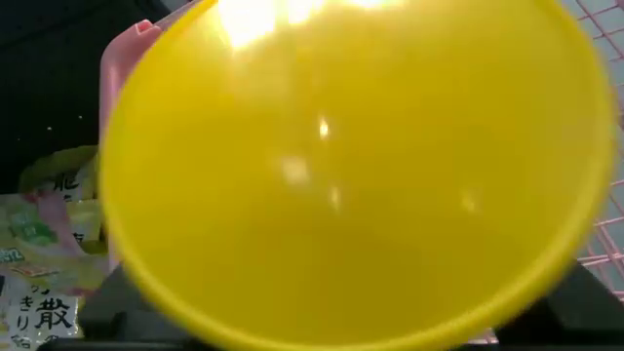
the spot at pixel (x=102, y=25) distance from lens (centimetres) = 30.7
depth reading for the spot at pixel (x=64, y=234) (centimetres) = 20.9
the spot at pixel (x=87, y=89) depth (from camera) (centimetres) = 37.4
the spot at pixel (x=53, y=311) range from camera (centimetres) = 37.6
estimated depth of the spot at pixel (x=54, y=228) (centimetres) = 21.0
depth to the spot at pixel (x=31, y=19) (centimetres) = 29.5
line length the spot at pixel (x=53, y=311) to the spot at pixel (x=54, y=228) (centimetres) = 24.2
